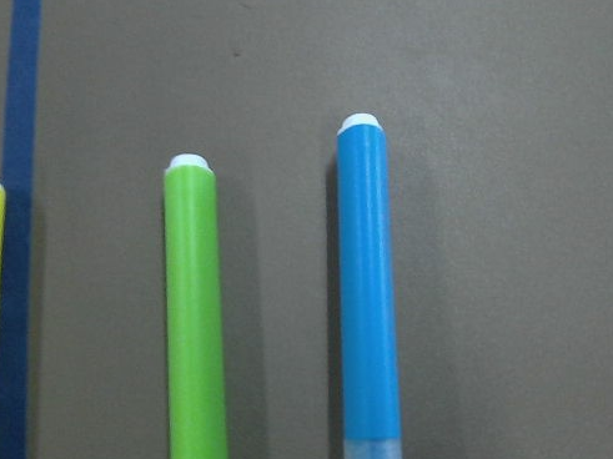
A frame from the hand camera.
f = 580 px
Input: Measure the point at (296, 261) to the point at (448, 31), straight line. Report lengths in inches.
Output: 4.1 inches
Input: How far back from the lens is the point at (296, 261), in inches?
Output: 7.2 inches
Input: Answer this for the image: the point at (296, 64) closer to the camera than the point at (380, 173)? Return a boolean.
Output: false
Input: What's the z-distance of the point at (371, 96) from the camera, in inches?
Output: 7.9 inches
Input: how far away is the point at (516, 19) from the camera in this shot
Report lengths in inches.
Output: 8.4 inches
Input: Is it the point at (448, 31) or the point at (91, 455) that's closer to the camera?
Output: the point at (91, 455)
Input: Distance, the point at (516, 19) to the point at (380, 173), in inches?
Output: 3.9 inches
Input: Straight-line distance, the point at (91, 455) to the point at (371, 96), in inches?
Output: 5.7 inches
